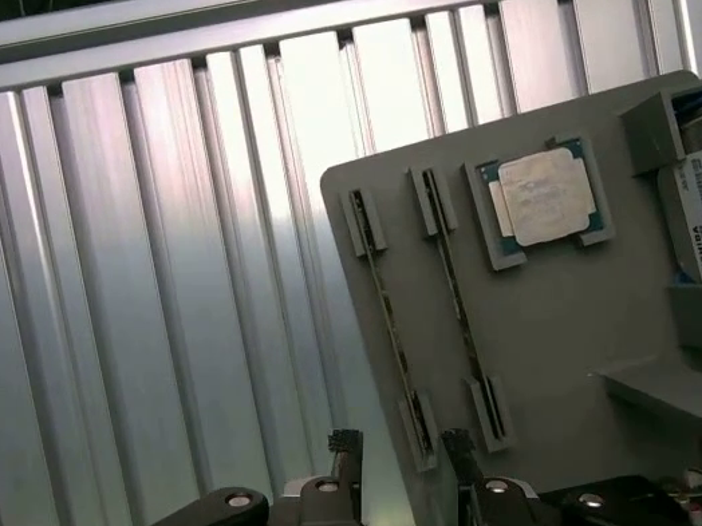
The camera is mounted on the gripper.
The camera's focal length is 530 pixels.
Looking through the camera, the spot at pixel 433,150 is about 0.28 m away.
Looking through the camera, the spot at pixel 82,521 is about 0.29 m away.
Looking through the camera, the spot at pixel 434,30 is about 0.29 m away.
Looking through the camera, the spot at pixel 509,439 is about 0.25 m away.
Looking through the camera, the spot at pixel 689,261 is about 0.25 m away.
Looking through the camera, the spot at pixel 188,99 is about 0.29 m away.
